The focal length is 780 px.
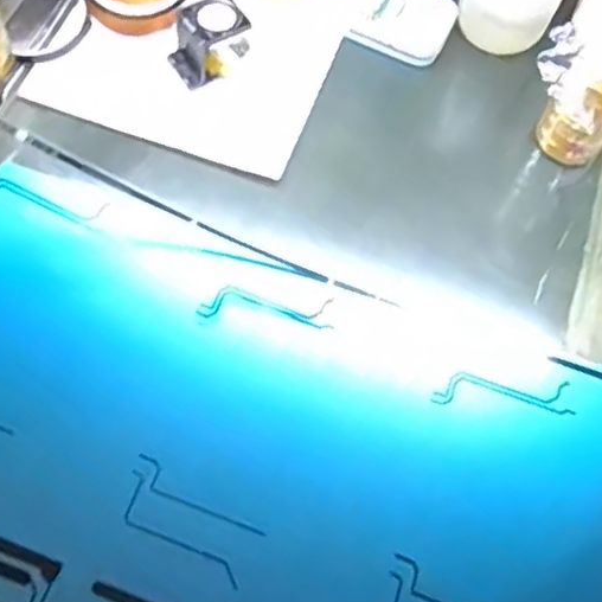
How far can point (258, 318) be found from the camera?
0.51 meters

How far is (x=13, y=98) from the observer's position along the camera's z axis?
568mm

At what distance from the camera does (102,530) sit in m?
0.45

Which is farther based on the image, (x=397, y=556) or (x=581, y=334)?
(x=581, y=334)

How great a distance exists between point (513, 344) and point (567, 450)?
2.90 inches

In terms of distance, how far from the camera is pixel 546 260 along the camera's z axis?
56.0 cm

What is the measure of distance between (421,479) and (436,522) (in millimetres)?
25

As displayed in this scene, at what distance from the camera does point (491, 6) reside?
23.41 inches

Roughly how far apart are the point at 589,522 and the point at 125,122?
1.346 ft

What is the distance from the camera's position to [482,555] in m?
0.47

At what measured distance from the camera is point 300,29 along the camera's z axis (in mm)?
602

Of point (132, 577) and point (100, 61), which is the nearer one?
point (132, 577)

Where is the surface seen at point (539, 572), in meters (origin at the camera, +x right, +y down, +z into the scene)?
(0.136, 0.154, 0.468)

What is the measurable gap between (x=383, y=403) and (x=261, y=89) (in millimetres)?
257

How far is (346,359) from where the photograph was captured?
0.51 metres

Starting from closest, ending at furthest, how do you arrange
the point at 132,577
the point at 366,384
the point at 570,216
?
the point at 132,577, the point at 366,384, the point at 570,216

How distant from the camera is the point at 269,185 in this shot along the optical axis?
0.57 metres

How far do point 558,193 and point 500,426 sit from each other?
0.19 metres

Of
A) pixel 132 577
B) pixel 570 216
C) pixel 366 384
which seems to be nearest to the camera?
pixel 132 577

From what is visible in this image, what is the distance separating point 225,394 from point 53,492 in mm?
115

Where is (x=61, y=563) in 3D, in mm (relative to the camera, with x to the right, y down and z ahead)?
(-135, 146, 446)

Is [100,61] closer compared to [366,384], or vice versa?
[366,384]

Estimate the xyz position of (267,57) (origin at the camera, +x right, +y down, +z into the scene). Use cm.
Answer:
(-2.6, -19.2, 59.5)
